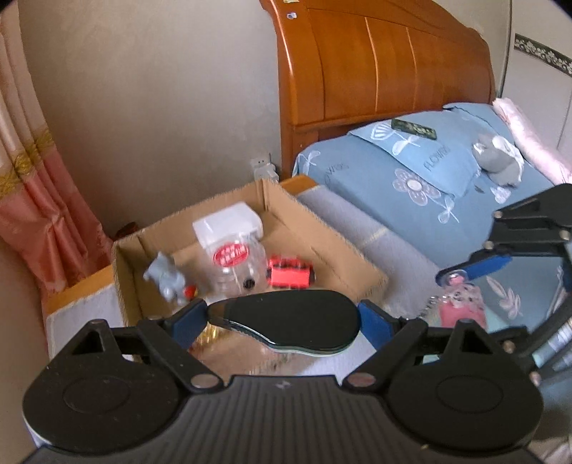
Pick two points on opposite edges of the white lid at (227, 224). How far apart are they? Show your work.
Physical span ≈ 9.3 cm
Edge pixels: (194, 230), (260, 219)
Span in pixels = √((260 - 194)² + (230 - 219)²) = 67 px
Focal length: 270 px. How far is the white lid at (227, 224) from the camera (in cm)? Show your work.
Distance from the camera = focal length · physical span / span in pixels = 270 · 9.3 / 67 = 37.5 cm
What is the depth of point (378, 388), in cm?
5.6
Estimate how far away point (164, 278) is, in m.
0.28
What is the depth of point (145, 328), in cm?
8.5
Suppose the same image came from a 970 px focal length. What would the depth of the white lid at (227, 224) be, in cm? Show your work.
Distance from the camera = focal length · physical span / span in pixels = 970 · 9.3 / 67 = 134.6 cm
